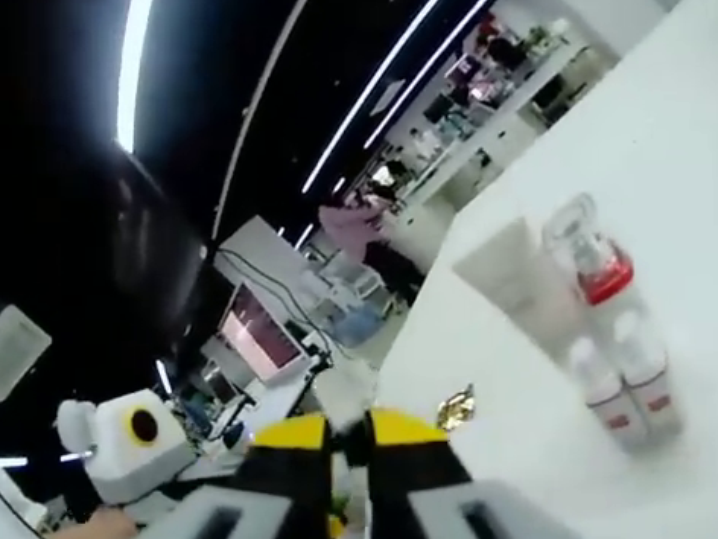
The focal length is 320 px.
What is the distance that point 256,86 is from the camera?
255.9 cm

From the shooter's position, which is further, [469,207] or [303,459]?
[469,207]

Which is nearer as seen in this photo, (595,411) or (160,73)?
(595,411)

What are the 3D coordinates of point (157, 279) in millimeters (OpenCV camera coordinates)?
(-503, 25, 684)

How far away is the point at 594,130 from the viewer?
21.38 inches

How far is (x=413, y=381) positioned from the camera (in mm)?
545

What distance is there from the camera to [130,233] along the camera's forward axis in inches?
25.47

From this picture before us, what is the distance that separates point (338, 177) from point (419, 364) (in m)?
5.304

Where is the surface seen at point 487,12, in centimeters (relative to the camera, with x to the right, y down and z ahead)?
(211.2, -413.3, 358.5)

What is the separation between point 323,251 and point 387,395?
16.212ft

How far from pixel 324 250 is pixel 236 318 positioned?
4.691m

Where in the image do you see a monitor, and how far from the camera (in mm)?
(265,332), 736 mm

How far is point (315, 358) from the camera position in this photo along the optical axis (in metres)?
0.679

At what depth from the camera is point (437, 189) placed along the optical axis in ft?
8.966

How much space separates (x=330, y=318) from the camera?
14.058 ft

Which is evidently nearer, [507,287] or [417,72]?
[507,287]

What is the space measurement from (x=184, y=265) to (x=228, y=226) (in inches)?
190.16

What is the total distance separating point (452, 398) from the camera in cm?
40.4
